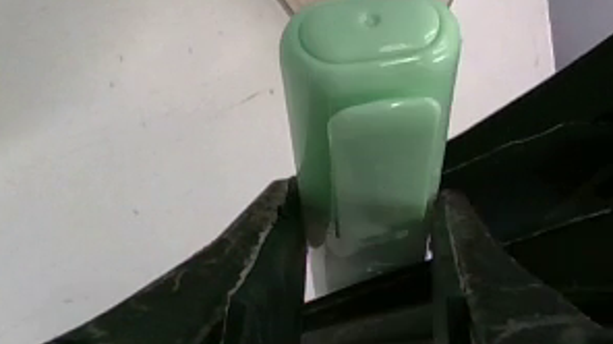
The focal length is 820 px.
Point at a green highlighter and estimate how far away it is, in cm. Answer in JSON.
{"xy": [367, 63], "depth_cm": 10.1}
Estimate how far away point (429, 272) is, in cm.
14.4
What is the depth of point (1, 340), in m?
0.26
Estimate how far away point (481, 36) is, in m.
0.56
